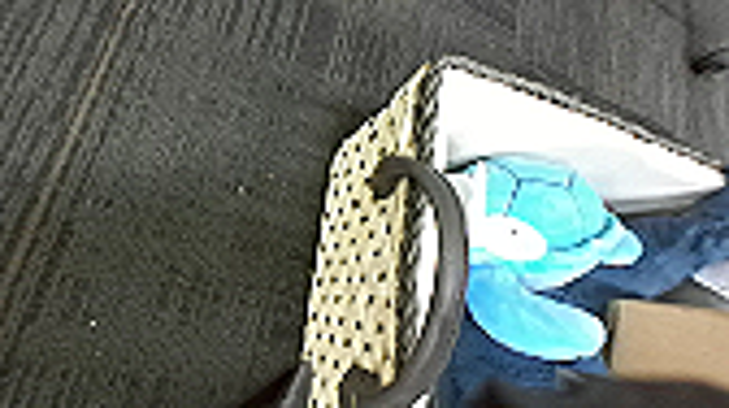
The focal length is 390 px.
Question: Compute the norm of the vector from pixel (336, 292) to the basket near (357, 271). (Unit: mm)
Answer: 36 mm.

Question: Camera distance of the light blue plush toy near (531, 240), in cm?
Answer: 27.3 cm.

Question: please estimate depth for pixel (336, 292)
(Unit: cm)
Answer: 29.3 cm.

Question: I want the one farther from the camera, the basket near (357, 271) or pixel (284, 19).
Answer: Pixel (284, 19).

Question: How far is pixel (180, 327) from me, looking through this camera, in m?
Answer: 0.305 m.

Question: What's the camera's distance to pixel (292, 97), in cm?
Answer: 38.3 cm.

